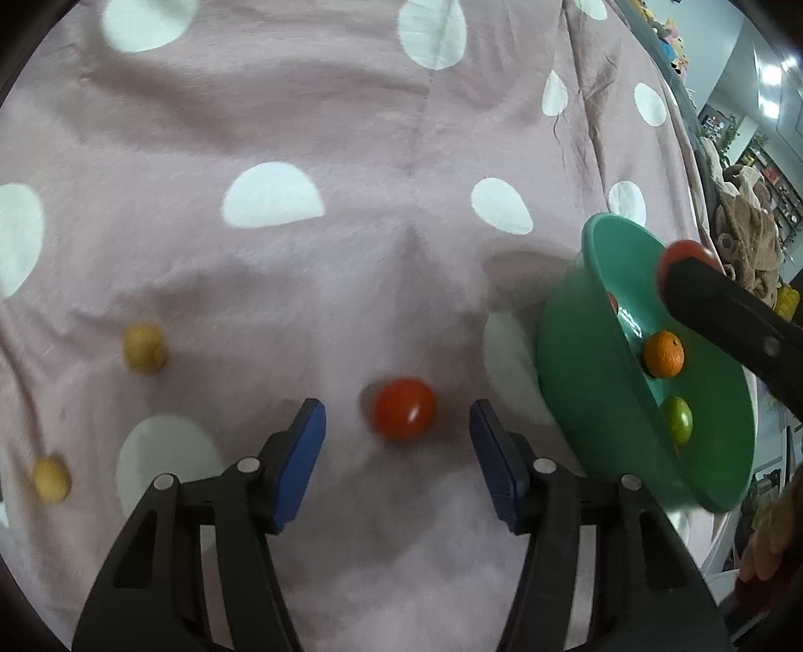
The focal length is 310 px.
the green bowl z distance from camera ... 10 centimetres.
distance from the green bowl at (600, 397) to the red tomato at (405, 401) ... 8 centimetres.
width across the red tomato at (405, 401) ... 3 centimetres.
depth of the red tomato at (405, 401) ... 12 centimetres.
